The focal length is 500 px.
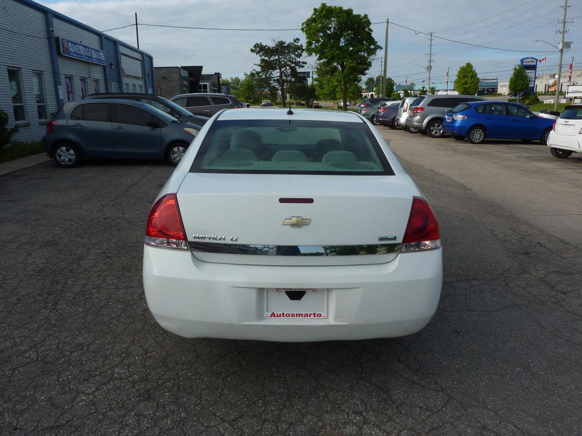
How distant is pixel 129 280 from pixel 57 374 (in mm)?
1573

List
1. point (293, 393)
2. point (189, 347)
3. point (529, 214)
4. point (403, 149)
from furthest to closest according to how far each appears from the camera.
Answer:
point (403, 149), point (529, 214), point (189, 347), point (293, 393)

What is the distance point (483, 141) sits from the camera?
1920 centimetres

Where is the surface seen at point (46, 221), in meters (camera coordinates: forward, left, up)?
(6.65, 3.27, -0.05)

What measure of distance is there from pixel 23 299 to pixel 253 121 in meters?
2.40

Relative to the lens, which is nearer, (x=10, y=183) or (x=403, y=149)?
(x=10, y=183)

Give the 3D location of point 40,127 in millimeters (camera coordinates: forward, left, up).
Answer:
(17859, 8999, 3255)

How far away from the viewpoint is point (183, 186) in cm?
289

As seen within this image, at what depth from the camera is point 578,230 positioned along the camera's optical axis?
249 inches

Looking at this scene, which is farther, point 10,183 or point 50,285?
point 10,183

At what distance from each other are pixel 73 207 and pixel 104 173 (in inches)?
137

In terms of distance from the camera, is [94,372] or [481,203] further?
[481,203]

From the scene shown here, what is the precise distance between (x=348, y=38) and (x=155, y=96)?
3655cm

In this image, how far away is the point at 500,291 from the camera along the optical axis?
14.2ft

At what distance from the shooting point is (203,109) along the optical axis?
794 inches

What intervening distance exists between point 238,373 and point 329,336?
692mm

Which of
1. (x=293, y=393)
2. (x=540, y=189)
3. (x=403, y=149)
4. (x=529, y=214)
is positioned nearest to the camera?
(x=293, y=393)

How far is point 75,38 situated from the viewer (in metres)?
22.1

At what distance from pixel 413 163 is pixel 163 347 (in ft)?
34.6

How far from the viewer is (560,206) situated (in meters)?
7.77

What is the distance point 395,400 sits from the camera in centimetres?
275

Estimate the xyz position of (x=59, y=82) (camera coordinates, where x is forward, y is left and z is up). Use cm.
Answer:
(1945, 906, 531)

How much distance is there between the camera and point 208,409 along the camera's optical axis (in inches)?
104
